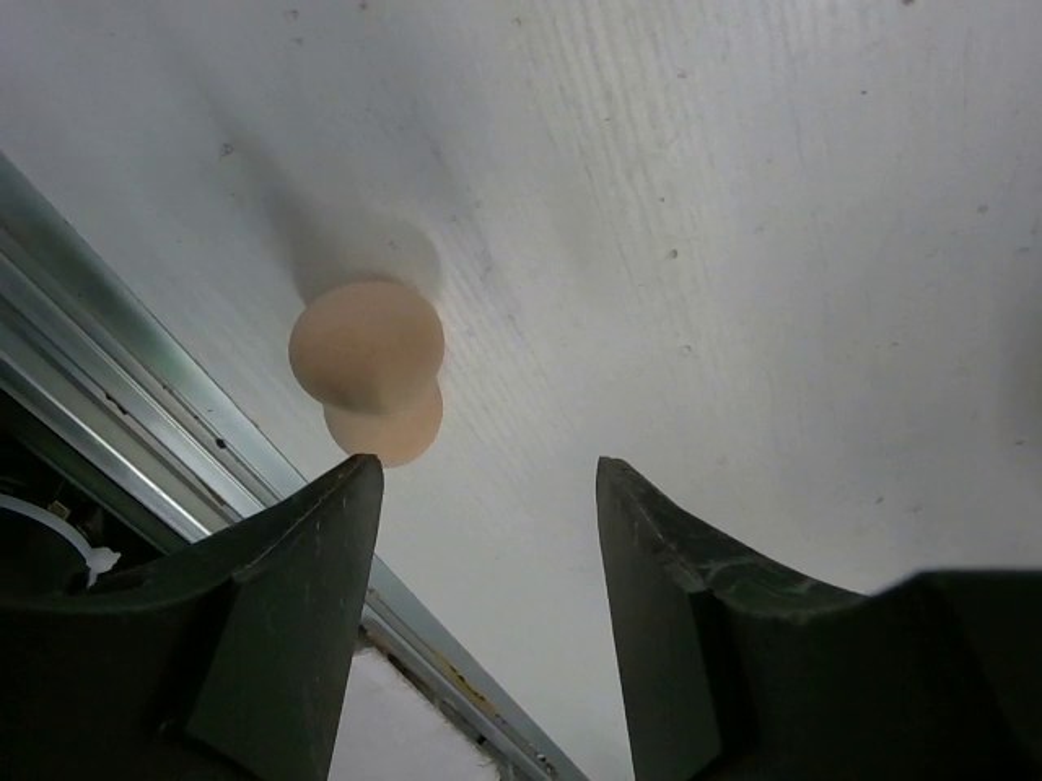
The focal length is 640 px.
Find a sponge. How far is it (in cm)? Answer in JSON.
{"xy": [367, 371], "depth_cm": 15.6}
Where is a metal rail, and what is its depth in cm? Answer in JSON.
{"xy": [147, 423], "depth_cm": 20.7}
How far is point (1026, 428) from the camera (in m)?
0.242
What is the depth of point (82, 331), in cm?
18.2
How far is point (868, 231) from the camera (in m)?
0.184
